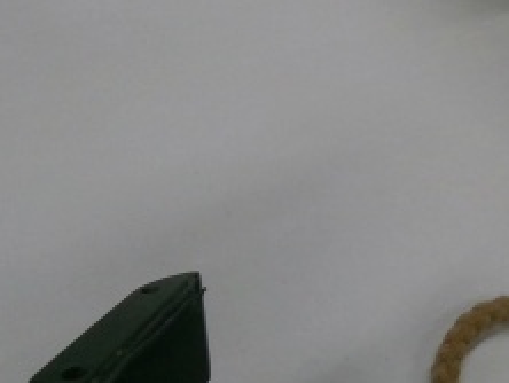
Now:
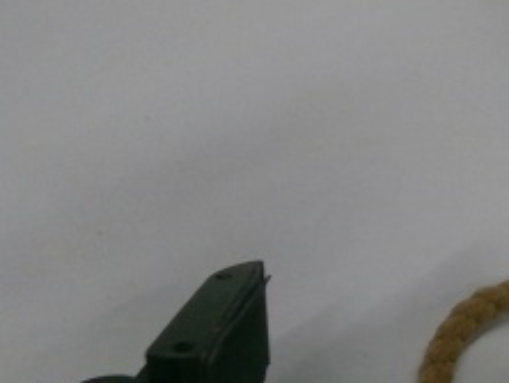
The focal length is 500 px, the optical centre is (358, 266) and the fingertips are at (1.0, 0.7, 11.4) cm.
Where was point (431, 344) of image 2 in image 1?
[441, 347]
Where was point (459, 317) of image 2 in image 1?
[463, 325]
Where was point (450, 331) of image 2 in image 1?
[456, 336]
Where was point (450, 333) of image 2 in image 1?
[456, 338]
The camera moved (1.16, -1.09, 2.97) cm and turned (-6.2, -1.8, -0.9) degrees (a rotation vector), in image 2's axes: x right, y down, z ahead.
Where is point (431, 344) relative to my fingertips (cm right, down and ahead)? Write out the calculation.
Match in image 1: (441, 347)
Lens distortion: small
With the camera's turn undone = (441, 347) rotated by (6.2, 1.8, 0.9) degrees = (455, 294)
Parallax in y = 294 - 344 = -50 px
Pixels from centre = 294 - 266 = 28 px
Depth = (focal length * move down - pixels from centre * move ahead) / parallax = (500 * (-1.09) - 28 * 2.97) / (-50) = (-545 - 83.16) / (-50) = -628.16 / (-50) = 12.6 cm
Right of the camera = (x - centre x) * depth / focal length = (431 - 358) * 12.6 / 500 = 1.8 cm
Down from the camera = (y - centre y) * depth / focal length = (344 - 266) * 12.6 / 500 = 2.0 cm
From the fingertips = (right, down, depth) - fingertips = (1.8, 2.0, 12.6) - (1.0, 0.7, 11.4) = (0.8, 1.3, 1.2) cm
Is that point where the fingertips would close? maybe
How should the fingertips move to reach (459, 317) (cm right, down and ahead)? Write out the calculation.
Match in image 1: (463, 325)
Lens distortion: small
With the camera's turn undone = (463, 325) rotated by (6.2, 1.8, 0.9) degrees = (478, 273)
Parallax in y = 273 - 317 = -44 px
Pixels from centre = 273 - 266 = 7 px
Depth = (focal length * move down - pixels from centre * move ahead) / parallax = (500 * (-1.09) - 7 * 2.97) / (-44) = (-545 - 20.79) / (-44) = -565.79 / (-44) = 12.9 cm
Right of the camera = (x - centre x) * depth / focal length = (459 - 358) * 12.9 / 500 = 2.6 cm
Down from the camera = (y - centre y) * depth / focal length = (317 - 266) * 12.9 / 500 = 1.3 cm
From the fingertips = (right, down, depth) - fingertips = (2.6, 1.3, 12.9) - (1.0, 0.7, 11.4) = (1.6, 0.6, 1.5) cm
Is that point where the fingertips would close? maybe
